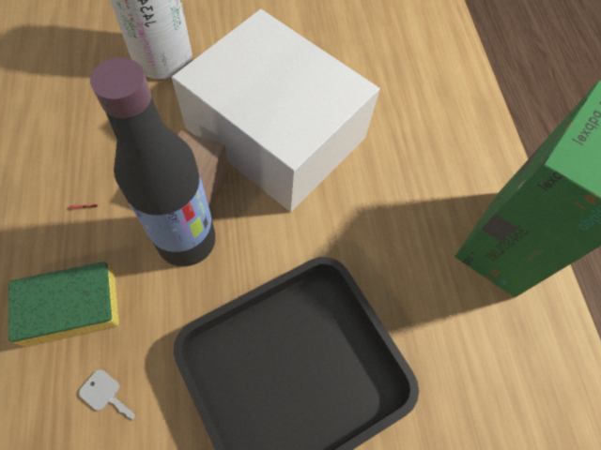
Guess how far the box near (574, 190) is from the lens. (in mm)
Answer: The depth is 323 millimeters.
the sponge near (62, 304) or the point at (517, 77) nearer to camera
Answer: The sponge near (62, 304) is nearer.
What's the depth of the tray near (296, 366) in this frame? (in mm)
Answer: Roughly 425 millimeters from the viewpoint.
What's the camera depth reading for the point at (222, 132)? (in mm)
Answer: It's 467 millimeters away.
The point at (563, 389) further away than the point at (542, 46)?
Answer: Nope.
please estimate depth for the point at (306, 423)
(in mm)
Answer: That's 405 millimeters.
